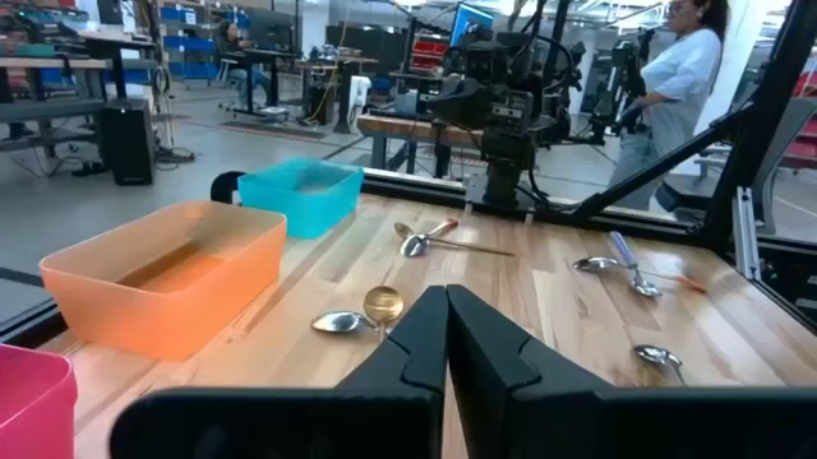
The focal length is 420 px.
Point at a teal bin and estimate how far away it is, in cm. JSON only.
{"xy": [319, 198], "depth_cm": 54.8}
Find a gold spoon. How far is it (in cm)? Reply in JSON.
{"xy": [381, 300], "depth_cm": 43.2}
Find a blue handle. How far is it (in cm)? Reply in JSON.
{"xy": [617, 236], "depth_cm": 60.8}
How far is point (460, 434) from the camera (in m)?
0.291
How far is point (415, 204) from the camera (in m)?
0.748
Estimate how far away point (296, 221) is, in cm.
55.9
